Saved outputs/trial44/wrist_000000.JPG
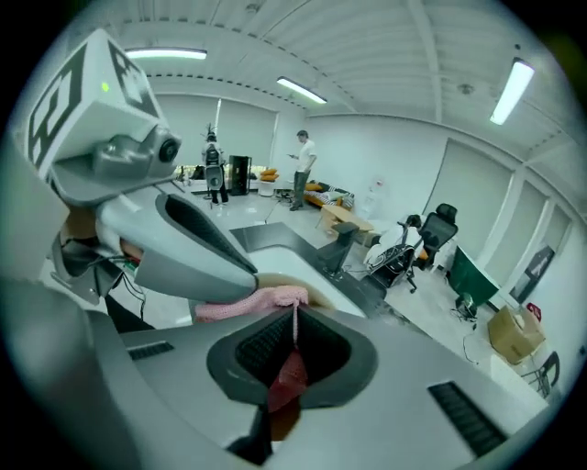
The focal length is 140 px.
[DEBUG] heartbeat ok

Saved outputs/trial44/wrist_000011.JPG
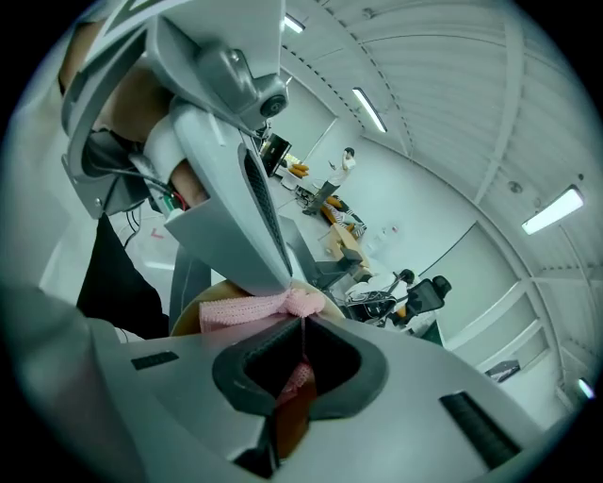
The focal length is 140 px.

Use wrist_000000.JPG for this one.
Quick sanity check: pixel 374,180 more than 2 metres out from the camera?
yes
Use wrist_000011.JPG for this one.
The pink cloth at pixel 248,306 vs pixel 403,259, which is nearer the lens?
the pink cloth at pixel 248,306
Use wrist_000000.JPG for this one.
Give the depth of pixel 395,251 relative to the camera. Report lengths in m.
1.13 metres
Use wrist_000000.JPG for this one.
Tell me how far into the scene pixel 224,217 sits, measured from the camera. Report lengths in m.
2.33 metres
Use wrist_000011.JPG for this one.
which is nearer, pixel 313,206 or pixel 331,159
pixel 313,206
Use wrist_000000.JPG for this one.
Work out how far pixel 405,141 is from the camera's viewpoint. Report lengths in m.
2.07 metres
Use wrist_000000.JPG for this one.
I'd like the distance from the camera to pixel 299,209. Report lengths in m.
3.27 metres
